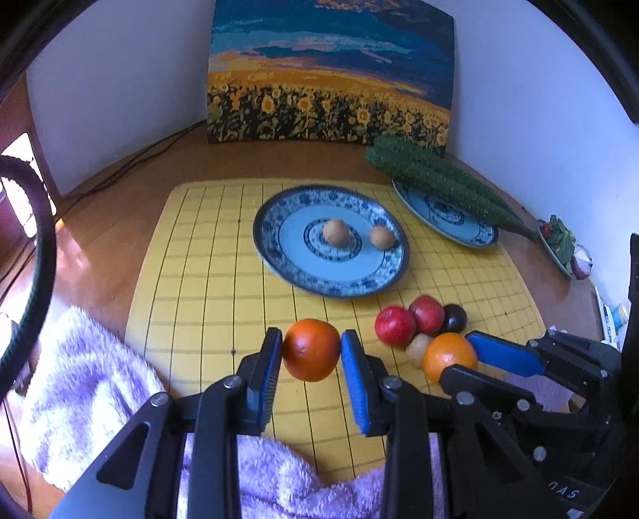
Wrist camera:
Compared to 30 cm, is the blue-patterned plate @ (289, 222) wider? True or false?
False

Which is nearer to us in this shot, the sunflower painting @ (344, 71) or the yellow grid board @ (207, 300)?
yellow grid board

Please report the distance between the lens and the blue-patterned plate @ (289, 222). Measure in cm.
23.8

